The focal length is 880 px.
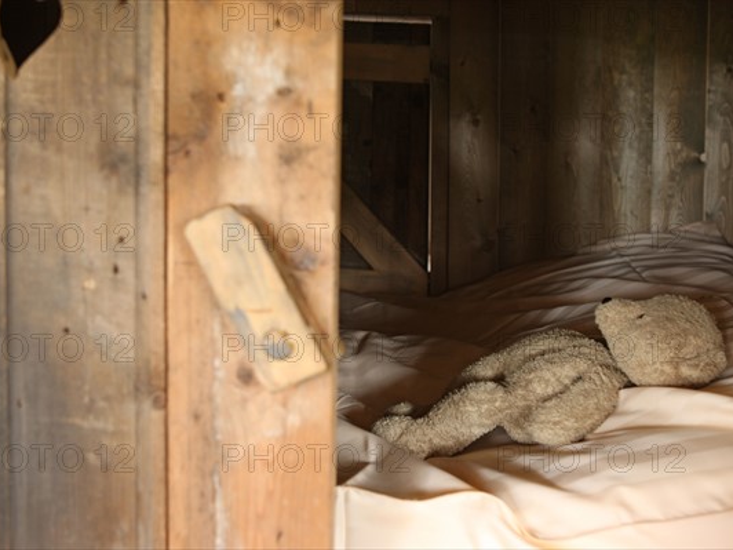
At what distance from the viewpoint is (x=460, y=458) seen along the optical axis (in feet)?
5.73

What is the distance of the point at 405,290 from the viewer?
413 centimetres

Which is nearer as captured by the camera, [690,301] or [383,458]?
[383,458]

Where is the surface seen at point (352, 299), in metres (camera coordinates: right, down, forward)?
(-0.06, 0.11, 3.80)

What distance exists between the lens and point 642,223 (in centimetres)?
396

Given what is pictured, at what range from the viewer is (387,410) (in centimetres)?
204

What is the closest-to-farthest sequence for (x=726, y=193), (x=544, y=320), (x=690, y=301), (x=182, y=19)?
(x=182, y=19) → (x=690, y=301) → (x=544, y=320) → (x=726, y=193)

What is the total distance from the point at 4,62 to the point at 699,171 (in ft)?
10.8

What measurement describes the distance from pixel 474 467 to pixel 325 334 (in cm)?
52

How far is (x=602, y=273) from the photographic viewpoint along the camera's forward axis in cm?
342

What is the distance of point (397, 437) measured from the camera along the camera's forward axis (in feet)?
6.02

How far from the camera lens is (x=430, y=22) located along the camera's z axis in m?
4.06

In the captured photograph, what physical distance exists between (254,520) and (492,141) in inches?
119

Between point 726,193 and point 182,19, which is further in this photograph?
point 726,193

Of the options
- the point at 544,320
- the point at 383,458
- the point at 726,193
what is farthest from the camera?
the point at 726,193

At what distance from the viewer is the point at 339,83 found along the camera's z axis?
4.19ft

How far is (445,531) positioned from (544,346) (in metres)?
0.68

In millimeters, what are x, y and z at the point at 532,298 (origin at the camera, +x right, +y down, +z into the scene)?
(619, 87, 3286)

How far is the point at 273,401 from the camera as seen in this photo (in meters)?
1.31

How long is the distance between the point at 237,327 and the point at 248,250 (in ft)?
0.38

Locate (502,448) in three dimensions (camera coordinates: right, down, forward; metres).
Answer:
(0.28, 0.35, 1.79)

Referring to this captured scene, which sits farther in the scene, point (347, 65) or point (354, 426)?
point (347, 65)

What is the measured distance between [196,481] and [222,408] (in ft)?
0.38
